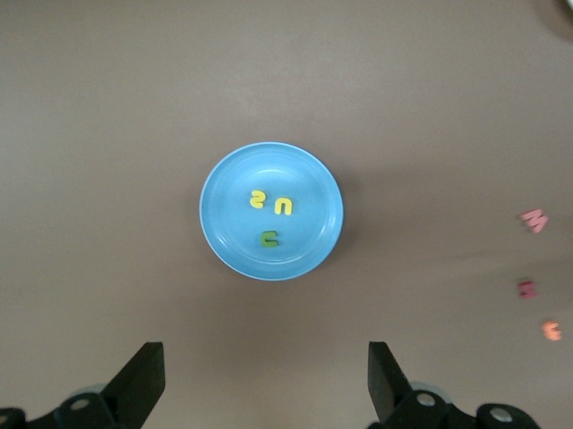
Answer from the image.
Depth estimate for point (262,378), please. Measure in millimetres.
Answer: Roughly 575 mm.
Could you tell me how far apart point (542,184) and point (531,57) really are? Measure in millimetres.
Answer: Roughly 171 mm.
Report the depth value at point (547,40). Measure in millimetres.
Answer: Roughly 439 mm.
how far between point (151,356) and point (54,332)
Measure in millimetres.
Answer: Roughly 554 mm.
